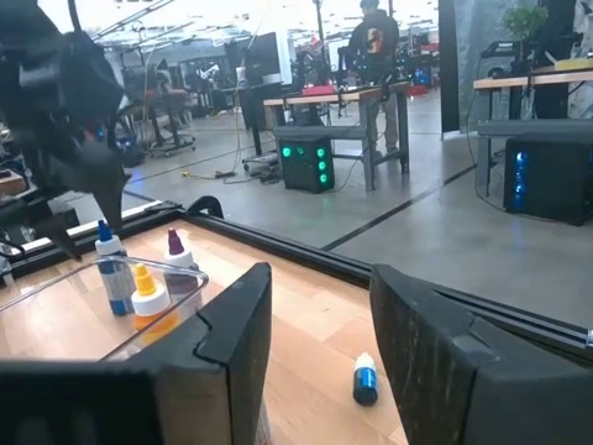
Looking through the gripper camera, what's the vertical distance between the gripper's aim line and the small bottle at 365,377 in inches? Round it.
Shift 7 in down to line up.
So is the small bottle at 365,377 left of the fingers, or right of them?
Right, I think.
if the hand moves 3 in straight ahead, does it still fall short of the small bottle at 365,377
Return a boolean.
true
